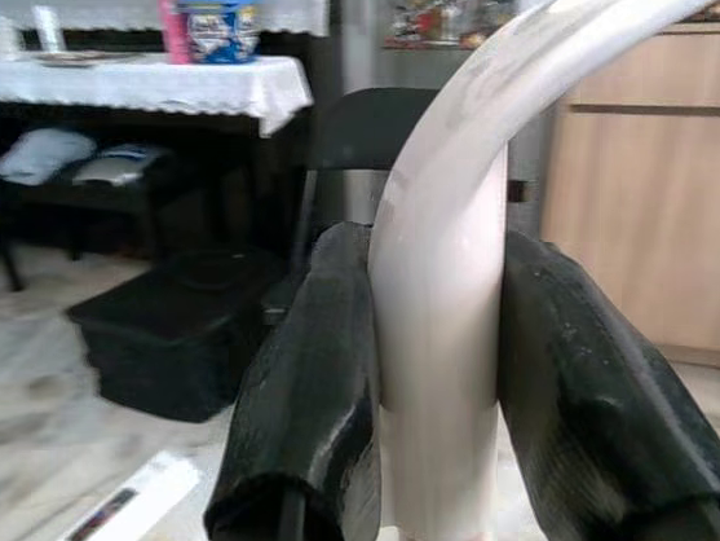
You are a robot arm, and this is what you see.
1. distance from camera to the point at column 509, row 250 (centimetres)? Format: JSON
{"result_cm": 8.2}
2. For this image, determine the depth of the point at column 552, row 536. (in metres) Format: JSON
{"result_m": 0.067}
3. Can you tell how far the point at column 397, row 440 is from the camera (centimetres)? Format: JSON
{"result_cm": 8.6}
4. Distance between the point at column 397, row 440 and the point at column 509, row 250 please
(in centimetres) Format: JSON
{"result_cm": 3.6}
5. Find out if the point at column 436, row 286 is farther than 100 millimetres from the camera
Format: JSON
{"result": false}
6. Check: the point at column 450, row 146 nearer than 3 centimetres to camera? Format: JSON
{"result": false}
